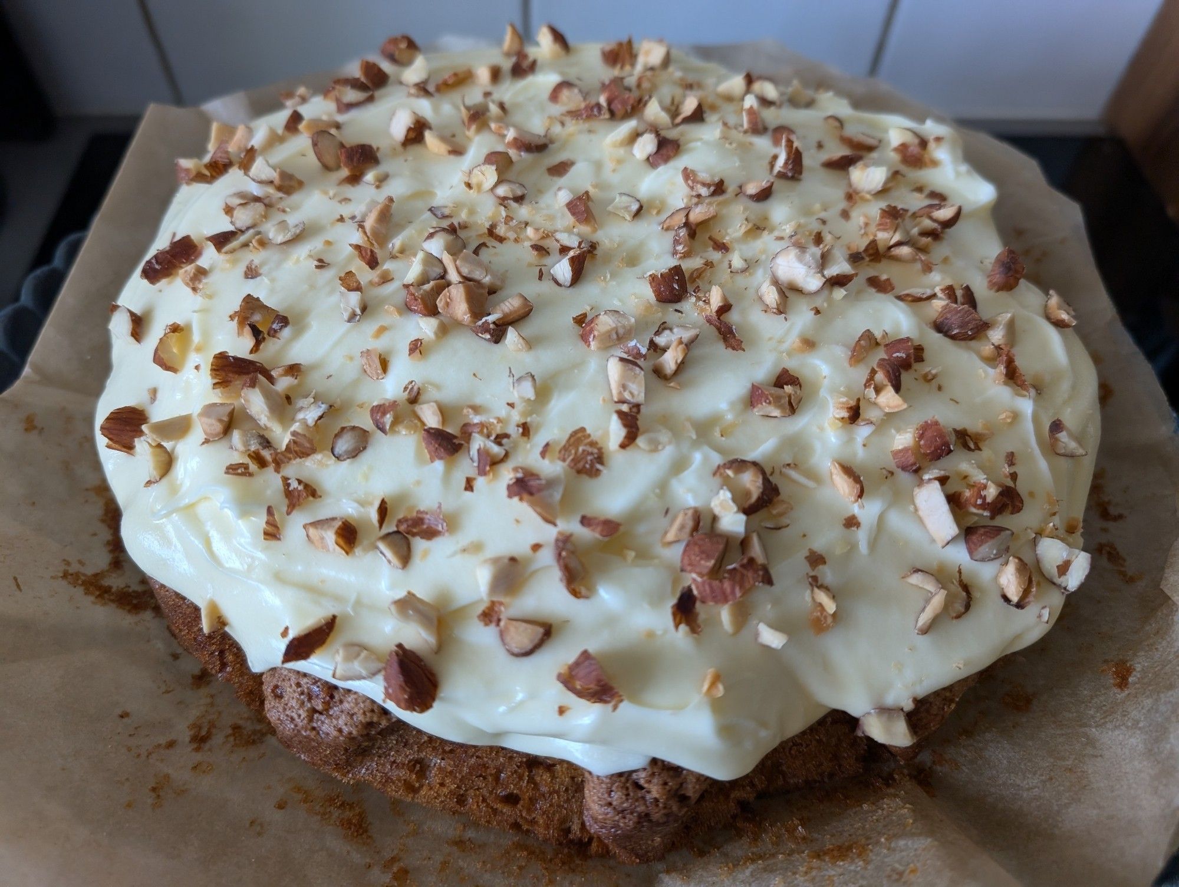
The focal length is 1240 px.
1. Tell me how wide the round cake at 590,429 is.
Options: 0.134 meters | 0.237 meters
0.237 meters
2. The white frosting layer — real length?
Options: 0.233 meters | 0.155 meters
0.233 meters
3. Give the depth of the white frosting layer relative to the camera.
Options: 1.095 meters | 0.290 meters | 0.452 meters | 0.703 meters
0.290 meters
